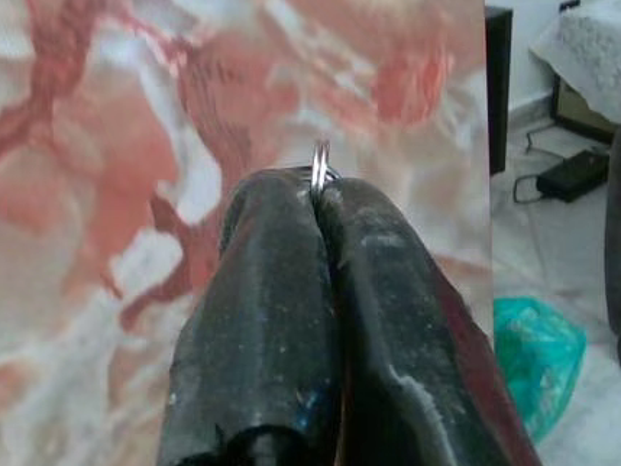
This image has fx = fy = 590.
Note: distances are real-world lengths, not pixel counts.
The estimated distance from pixel (96, 122) to pixel (349, 74) is 10.0 centimetres.
The depth of pixel (119, 295) is 21.4 centimetres.
As far as I can tell, pixel (96, 122) is 18.6 centimetres from the camera.
The z-distance from the camera to pixel (31, 251) is 19.1 centimetres.
The camera is separated from pixel (343, 193) by 8.5 centimetres.
Pixel (349, 74) is at a depth of 22.9 centimetres.
